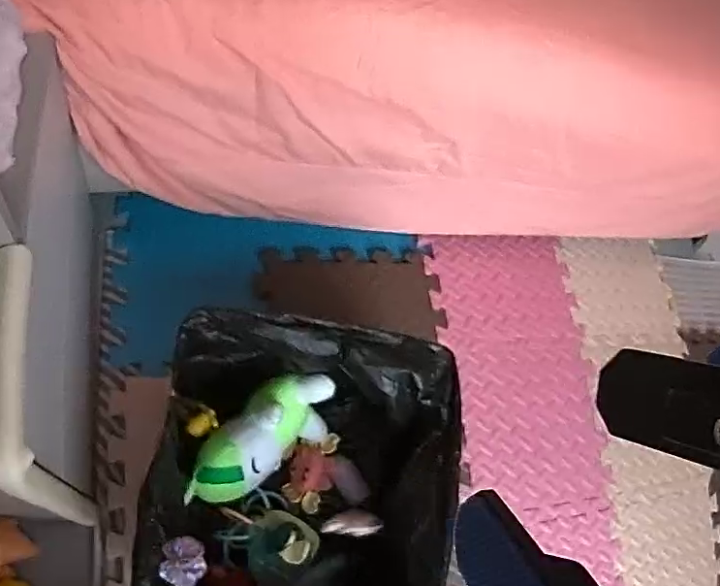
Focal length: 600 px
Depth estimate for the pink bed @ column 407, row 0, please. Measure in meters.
around 0.649 m

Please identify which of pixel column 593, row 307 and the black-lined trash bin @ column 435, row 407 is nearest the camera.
the black-lined trash bin @ column 435, row 407

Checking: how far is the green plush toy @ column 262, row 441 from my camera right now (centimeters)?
around 68.3 cm

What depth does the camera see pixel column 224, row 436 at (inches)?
around 26.7 in

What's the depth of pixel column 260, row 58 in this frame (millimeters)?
around 637 mm

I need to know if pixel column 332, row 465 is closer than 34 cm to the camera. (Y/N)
N

